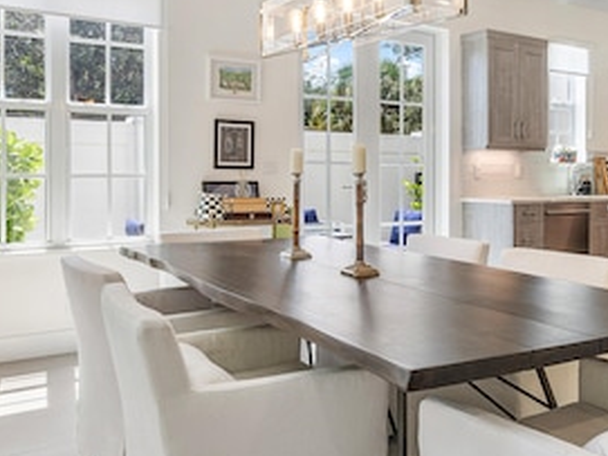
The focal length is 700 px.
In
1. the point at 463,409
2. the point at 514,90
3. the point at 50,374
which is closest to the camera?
the point at 463,409

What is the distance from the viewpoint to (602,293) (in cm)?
211

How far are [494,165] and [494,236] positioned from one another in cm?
77

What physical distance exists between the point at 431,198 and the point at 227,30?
2376 millimetres

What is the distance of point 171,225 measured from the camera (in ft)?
15.8

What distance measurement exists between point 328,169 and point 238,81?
106cm

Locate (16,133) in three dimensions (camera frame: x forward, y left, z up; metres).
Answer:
(4.52, 1.70, 0.59)

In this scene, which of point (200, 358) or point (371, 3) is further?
point (371, 3)

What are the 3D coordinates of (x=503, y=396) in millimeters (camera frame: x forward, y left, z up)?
(2459, -711, -588)

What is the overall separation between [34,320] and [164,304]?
153 centimetres

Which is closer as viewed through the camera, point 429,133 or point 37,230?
point 37,230

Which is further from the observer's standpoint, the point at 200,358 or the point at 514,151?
the point at 514,151

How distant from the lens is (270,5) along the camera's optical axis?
11.4 feet

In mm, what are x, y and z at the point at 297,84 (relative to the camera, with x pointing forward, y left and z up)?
(5217, 31, 1080)

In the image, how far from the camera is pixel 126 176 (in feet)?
15.8

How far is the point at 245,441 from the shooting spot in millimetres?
1745

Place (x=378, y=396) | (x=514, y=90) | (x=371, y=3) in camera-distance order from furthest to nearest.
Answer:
(x=514, y=90) > (x=371, y=3) > (x=378, y=396)

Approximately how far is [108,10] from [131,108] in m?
0.63

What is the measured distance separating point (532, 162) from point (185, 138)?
3.45 m

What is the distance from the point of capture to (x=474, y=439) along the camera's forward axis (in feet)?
4.70

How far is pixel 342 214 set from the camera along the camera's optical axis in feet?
18.7

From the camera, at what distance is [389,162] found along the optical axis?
19.6ft

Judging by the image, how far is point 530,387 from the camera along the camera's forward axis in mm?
2489
